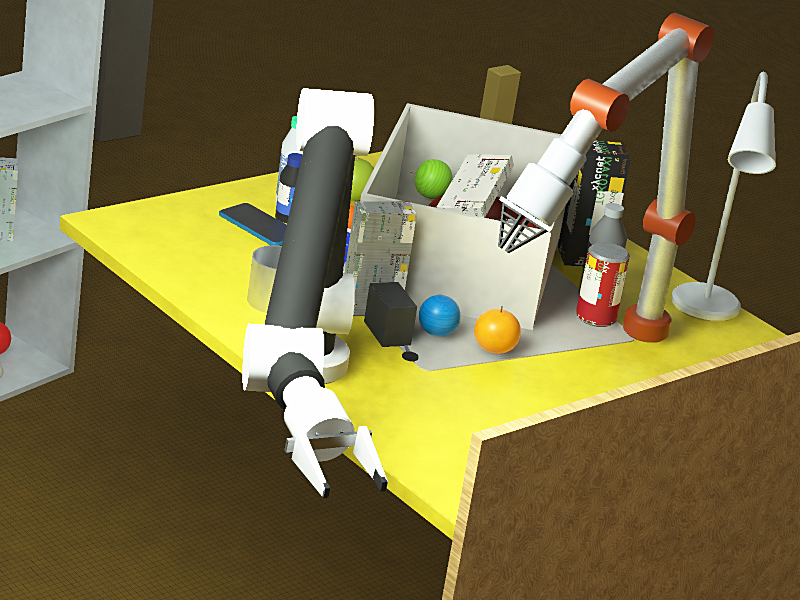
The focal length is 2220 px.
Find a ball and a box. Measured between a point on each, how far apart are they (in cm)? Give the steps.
Ball: at (439, 315), depth ≈ 338.9 cm
Box: at (390, 314), depth ≈ 334.9 cm
Offset across the image ≈ 7.5 cm
Depth offset = 338.9 − 334.9 = 4.0 cm
Total distance = √(offset across the image² + depth offset²) = √(7.5² + 4.0²) = 8.5 cm
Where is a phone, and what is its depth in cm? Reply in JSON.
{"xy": [255, 223], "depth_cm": 367.2}
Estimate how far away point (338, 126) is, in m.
3.138
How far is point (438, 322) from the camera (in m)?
3.391
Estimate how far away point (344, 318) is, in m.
3.213
